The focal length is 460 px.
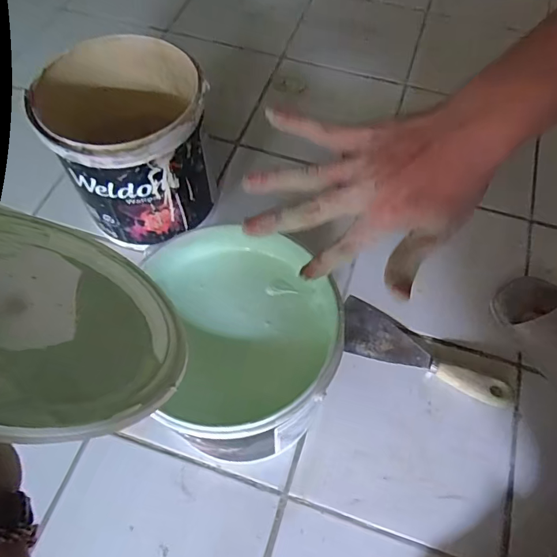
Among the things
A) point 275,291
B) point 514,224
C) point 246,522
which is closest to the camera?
point 275,291

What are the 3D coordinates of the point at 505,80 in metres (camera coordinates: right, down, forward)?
(0.131, -0.115, 0.267)

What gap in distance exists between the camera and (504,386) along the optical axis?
0.498m

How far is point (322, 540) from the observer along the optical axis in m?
0.448

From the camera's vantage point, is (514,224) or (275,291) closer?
(275,291)

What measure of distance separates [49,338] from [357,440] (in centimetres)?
35.0

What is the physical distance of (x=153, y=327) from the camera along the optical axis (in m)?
0.293

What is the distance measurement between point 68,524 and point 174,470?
105 mm

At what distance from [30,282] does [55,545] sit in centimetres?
29.6

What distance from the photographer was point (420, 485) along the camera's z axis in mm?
469

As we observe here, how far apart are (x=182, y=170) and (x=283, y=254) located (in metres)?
0.167

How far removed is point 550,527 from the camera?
458 millimetres

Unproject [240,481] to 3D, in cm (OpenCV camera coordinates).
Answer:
(-3.9, 20.7, 47.1)

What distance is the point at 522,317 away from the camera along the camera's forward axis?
53.7 centimetres

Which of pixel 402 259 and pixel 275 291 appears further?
pixel 275 291

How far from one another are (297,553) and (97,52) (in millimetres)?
578

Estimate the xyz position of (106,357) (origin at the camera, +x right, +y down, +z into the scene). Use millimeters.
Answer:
(-94, 43, 252)

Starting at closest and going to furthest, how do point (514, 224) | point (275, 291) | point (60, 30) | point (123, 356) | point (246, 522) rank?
point (123, 356), point (275, 291), point (246, 522), point (514, 224), point (60, 30)

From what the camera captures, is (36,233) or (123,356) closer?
(123,356)

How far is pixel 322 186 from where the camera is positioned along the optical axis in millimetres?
320

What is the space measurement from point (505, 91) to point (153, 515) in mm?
465

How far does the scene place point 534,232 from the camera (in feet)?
2.074

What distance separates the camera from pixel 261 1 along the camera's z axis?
859 millimetres
